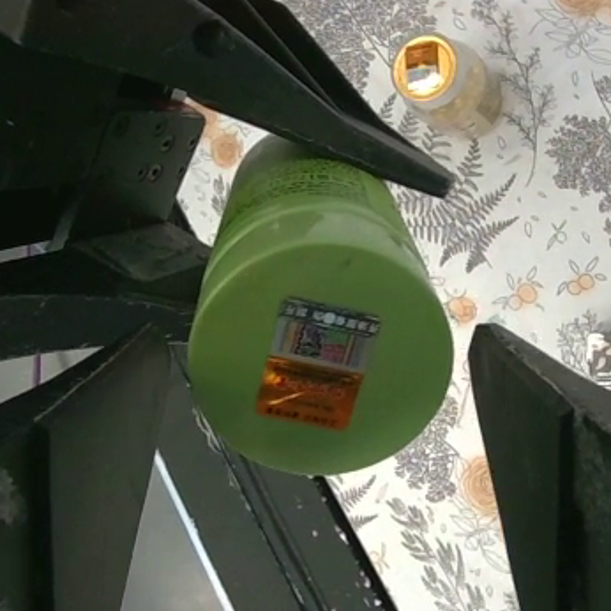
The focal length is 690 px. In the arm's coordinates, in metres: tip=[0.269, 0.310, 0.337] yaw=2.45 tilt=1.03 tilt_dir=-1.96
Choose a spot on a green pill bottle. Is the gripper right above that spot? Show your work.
Green pill bottle: at (322, 341)
Where the gripper would land: (314, 342)
Offset right in the picture ≈ 0.012 m
Offset up in the picture ≈ 0.001 m
Picture right, in the arm's axes = (cos(yaw), sin(yaw)) = (cos(2.45), sin(2.45)) = (-0.770, 0.638)
Picture up, in the arm's axes = (-sin(yaw), cos(yaw)) = (-0.638, -0.770)
Move = offset right * picture right + offset up * picture up = 0.012 * (-0.770, 0.638) + 0.001 * (-0.638, -0.770) = (-0.010, 0.007) m
Target = tip + move = (0.269, 0.310) + (-0.010, 0.007) = (0.259, 0.317) m
Length of the move = sqrt((-0.010)^2 + 0.007^2) = 0.012 m
Lined up (within 0.02 m)? 0.012 < 0.02, so yes
